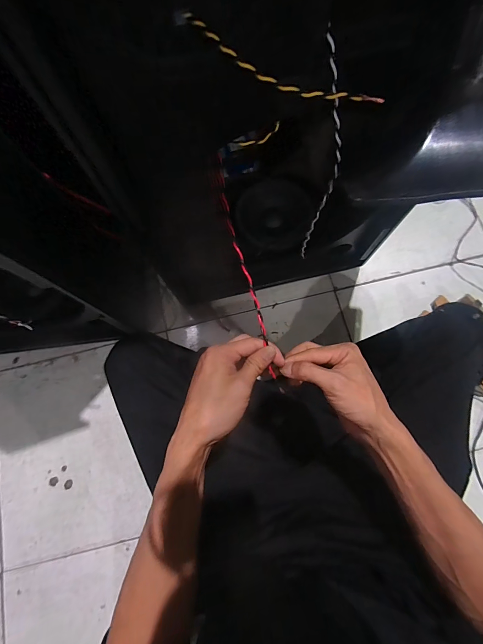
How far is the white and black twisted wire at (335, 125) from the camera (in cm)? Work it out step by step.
Opposite edges: (330, 23), (302, 257)
Actual size ≈ 25.4 cm
Size in the image = sqrt((330 - 302)^2 + (257 - 23)^2) = 236 px
Focal length ≈ 310 px
Distance from the camera = focal length * actual size / size in the image = 310 * 25.4 / 236 = 33.4 cm
